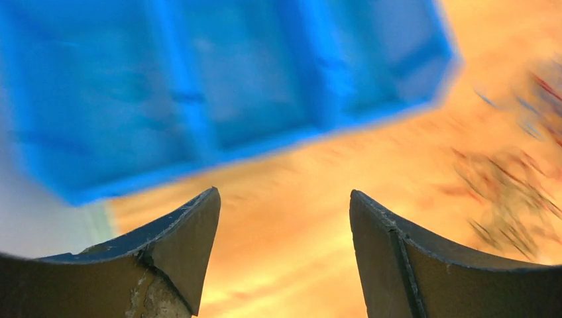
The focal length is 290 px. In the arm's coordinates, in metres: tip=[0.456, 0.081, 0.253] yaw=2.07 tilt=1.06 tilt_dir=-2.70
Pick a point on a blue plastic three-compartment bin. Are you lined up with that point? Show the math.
Blue plastic three-compartment bin: pixel (162, 87)
Where the gripper would land if lowered vertically: (264, 204)
Error right in the picture ≈ -0.141 m
Error up in the picture ≈ 0.151 m
Picture right, in the arm's axes = (cos(yaw), sin(yaw)) = (cos(2.07), sin(2.07)) = (-0.479, 0.878)
Picture up, in the arm's axes = (-sin(yaw), cos(yaw)) = (-0.878, -0.479)
Move = error right × picture right + error up × picture up = -0.141 × (-0.479, 0.878) + 0.151 × (-0.878, -0.479) = (-0.065, -0.196) m
New position = tip + move = (0.456, 0.081) + (-0.065, -0.196) = (0.391, -0.115) m
Length of the move = √((-0.065)² + (-0.196)²) = 0.206 m
Lined up (within 0.02 m)? 0.206 ≥ 0.02, so no
